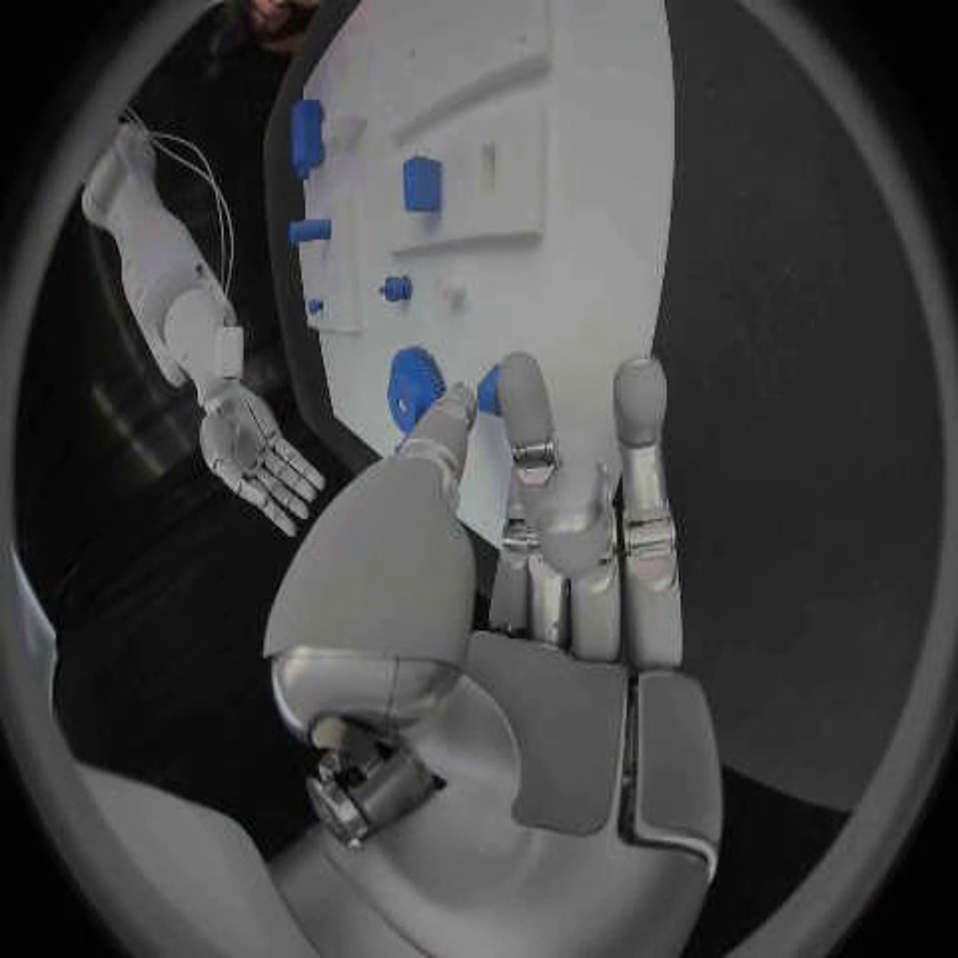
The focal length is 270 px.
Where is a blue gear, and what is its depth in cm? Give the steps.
Location: (418, 384)
Opposite edges: (390, 408), (433, 357)
Span in pixels = sqrt((433 - 390)^2 + (408 - 357)^2) = 67 px
Actual span ≈ 4.6 cm
Distance = focal length * actual span / span in pixels = 270 * 4.6 / 67 = 18.5 cm
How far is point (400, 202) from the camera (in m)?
0.135
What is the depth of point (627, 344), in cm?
9.5
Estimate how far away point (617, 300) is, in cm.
9.1
